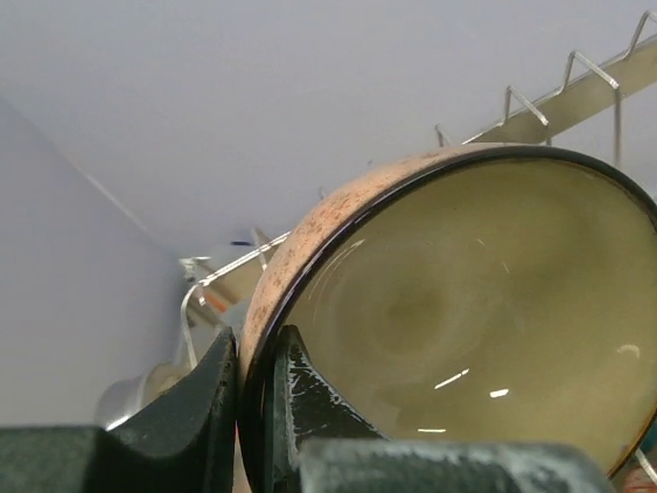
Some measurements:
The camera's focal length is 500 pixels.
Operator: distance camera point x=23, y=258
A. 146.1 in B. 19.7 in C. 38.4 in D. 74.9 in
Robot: B
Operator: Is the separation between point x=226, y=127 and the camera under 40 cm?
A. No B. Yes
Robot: A
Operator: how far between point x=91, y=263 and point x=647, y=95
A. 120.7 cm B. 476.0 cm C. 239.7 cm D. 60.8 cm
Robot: D
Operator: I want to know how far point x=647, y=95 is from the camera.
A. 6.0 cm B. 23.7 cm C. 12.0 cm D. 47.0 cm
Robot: D
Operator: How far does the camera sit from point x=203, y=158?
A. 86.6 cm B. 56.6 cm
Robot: B
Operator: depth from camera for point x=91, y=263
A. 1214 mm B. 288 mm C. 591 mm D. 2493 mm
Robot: C
